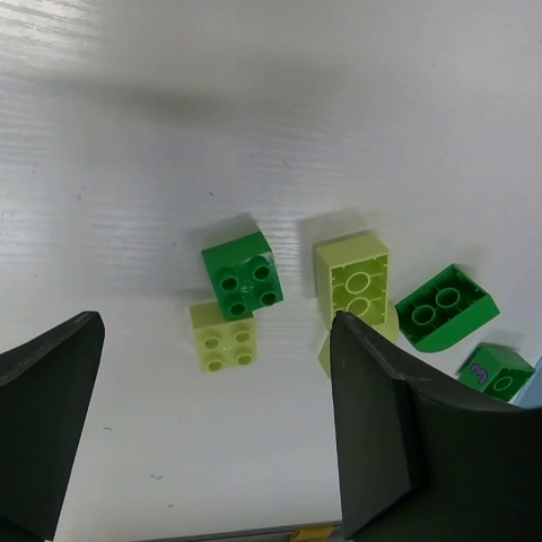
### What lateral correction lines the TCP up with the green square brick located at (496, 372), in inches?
right: 7.2 in

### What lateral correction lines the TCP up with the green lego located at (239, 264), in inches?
right: 0.6 in

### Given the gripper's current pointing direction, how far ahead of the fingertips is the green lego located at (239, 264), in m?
0.052 m

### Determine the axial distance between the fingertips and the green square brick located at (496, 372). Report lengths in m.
0.051 m

